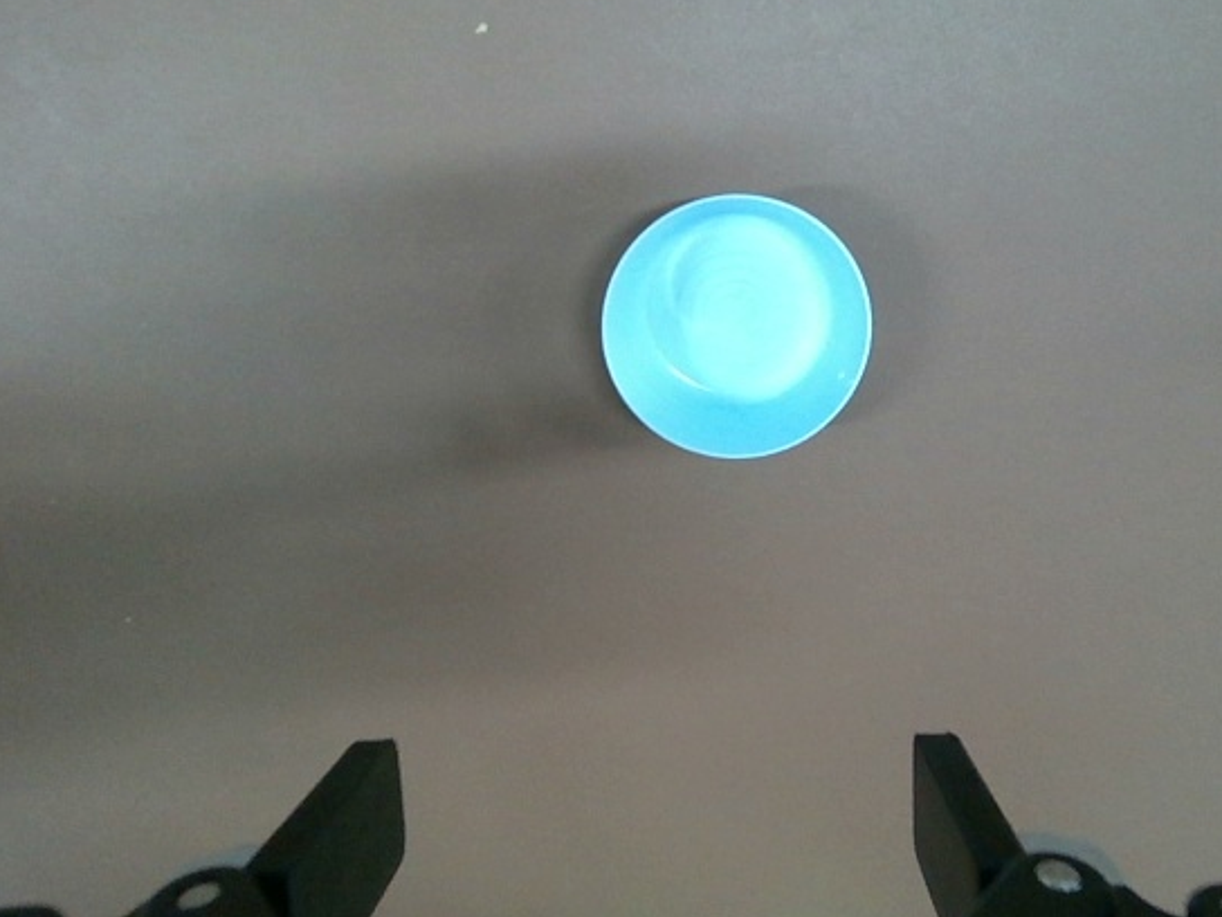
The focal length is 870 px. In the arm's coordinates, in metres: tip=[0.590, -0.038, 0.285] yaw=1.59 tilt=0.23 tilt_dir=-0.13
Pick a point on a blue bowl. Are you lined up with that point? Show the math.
Blue bowl: at (737, 327)
Going straight down, the gripper lands at: (707, 358)
Offset right in the image ~ 0.015 m
Offset up in the image ~ 0.017 m
Image right, in the arm's axes = (cos(yaw), sin(yaw)) = (cos(1.59), sin(1.59)) = (-0.019, 1.000)
Image up, in the arm's axes = (-sin(yaw), cos(yaw)) = (-1.000, -0.019)
Move = offset right * image right + offset up * image up = 0.015 * (-0.019, 1.000) + 0.017 * (-1.000, -0.019) = (-0.017, 0.015) m
Goal = tip + move = (0.590, -0.038) + (-0.017, 0.015) = (0.573, -0.023) m
Length of the move = sqrt((-0.017)**2 + 0.015**2) = 0.023 m
Lined up (within 0.02 m)? 0.023 >= 0.02, so no
